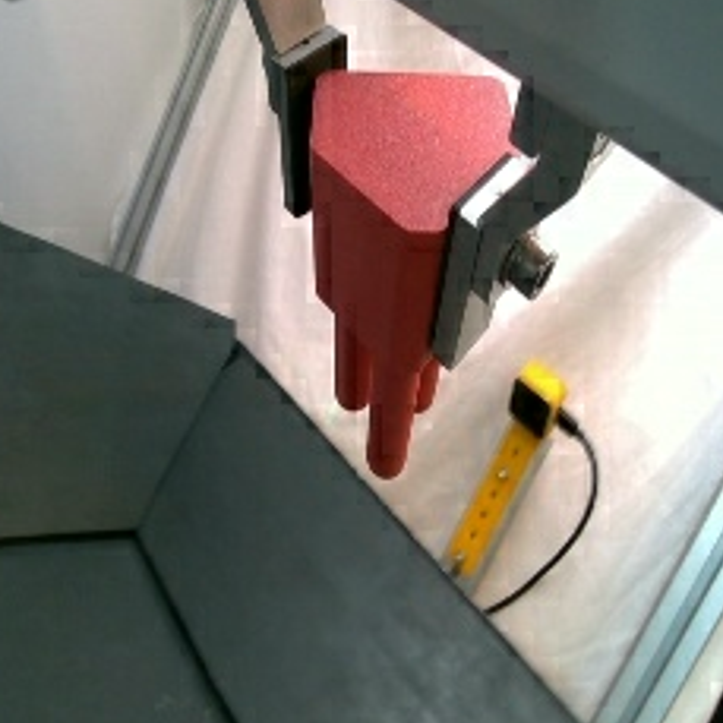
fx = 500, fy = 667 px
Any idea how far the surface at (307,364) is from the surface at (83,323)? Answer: 299 millimetres
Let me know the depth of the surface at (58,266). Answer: 466 millimetres
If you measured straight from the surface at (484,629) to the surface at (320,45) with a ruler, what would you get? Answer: 413 millimetres
